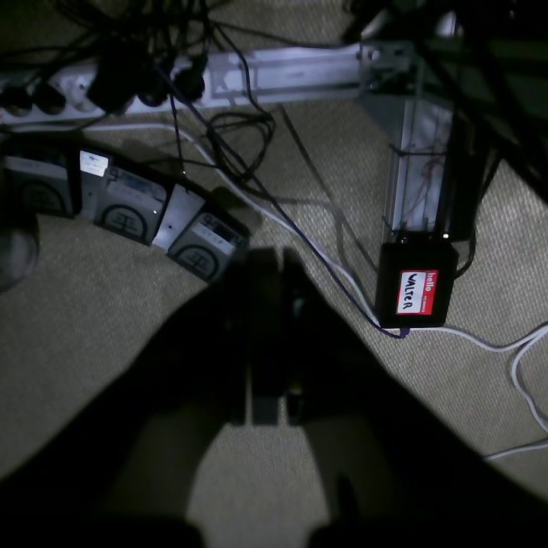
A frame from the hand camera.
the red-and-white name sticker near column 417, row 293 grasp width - 5.2 centimeters.
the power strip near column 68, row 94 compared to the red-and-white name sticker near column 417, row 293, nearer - The power strip.
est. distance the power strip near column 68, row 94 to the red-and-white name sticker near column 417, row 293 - 52.1 centimeters.
